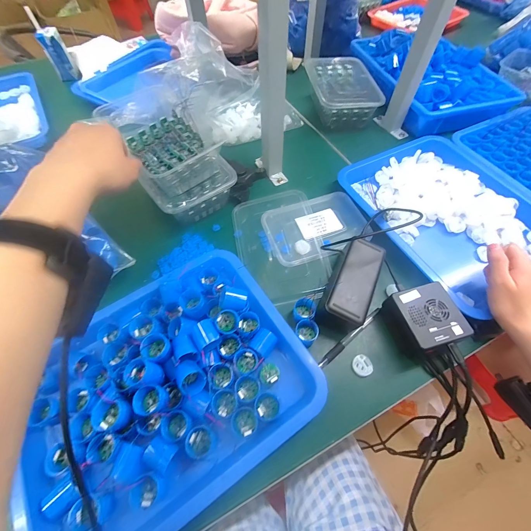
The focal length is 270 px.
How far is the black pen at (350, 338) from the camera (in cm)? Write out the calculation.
Edges: (379, 307), (319, 367)
Actual size across the view ~ 11.5 cm
Apparent size = sqrt((379 - 319)**2 + (367 - 307)**2) = 85 px
Depth = focal length * actual size / apparent size = 270 * 11.5 / 85 = 36.5 cm
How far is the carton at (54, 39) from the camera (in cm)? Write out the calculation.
Edges: (27, 6), (73, 82)
Actual size across the view ~ 23.0 cm
Apparent size = sqrt((73 - 27)**2 + (82 - 6)**2) = 89 px
Depth = focal length * actual size / apparent size = 270 * 23.0 / 89 = 69.8 cm
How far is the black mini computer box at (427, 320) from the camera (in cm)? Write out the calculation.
Edges: (390, 333), (456, 305)
Actual size across the view ~ 9.5 cm
Apparent size = sqrt((456 - 390)**2 + (333 - 305)**2) = 72 px
Depth = focal length * actual size / apparent size = 270 * 9.5 / 72 = 35.6 cm
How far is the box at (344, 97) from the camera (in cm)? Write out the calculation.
Edges: (312, 96), (384, 96)
Actual size across the view ~ 16.6 cm
Apparent size = 384 - 312 = 72 px
Depth = focal length * actual size / apparent size = 270 * 16.6 / 72 = 62.2 cm
